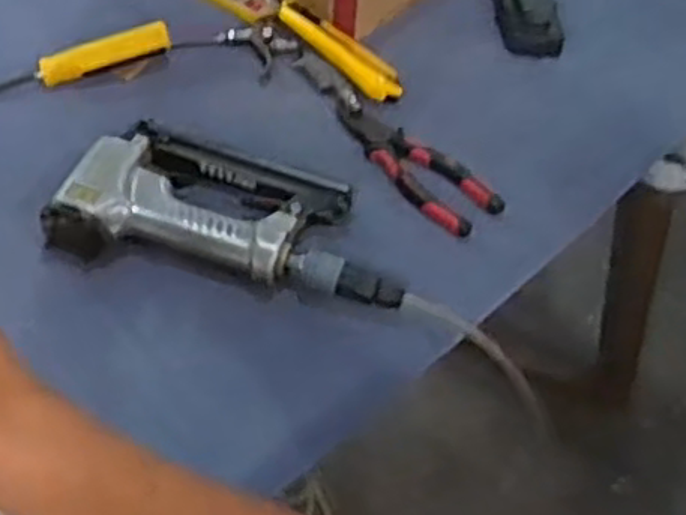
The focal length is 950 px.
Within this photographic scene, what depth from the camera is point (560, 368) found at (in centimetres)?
166.3

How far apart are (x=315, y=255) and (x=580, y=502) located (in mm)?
884

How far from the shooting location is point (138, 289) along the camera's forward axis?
25.98 inches

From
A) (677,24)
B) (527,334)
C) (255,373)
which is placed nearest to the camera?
(255,373)

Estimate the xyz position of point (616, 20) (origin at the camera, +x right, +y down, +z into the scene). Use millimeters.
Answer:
(314, -276, 1139)

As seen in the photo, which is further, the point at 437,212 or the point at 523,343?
the point at 523,343

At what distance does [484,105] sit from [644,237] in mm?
449

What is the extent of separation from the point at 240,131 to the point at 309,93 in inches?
2.69

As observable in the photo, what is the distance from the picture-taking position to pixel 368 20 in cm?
91.6

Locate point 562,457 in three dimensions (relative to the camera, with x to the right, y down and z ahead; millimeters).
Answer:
(311, 286, 1426)

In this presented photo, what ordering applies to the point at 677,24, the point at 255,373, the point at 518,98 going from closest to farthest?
the point at 255,373 → the point at 518,98 → the point at 677,24

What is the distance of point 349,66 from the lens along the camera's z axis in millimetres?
819

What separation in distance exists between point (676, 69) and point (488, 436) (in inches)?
26.51

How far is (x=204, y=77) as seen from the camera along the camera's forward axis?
2.664 feet

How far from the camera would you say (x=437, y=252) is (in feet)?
2.433

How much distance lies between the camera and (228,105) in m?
0.801

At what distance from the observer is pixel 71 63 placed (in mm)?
790

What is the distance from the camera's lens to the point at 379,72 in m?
0.806

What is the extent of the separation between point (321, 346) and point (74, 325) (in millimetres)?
174

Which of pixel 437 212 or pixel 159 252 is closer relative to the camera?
pixel 159 252

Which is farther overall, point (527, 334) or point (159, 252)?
point (527, 334)

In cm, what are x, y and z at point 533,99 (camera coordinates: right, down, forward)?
(16.7, -14.0, 86.4)

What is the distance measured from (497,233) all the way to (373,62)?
18.5cm
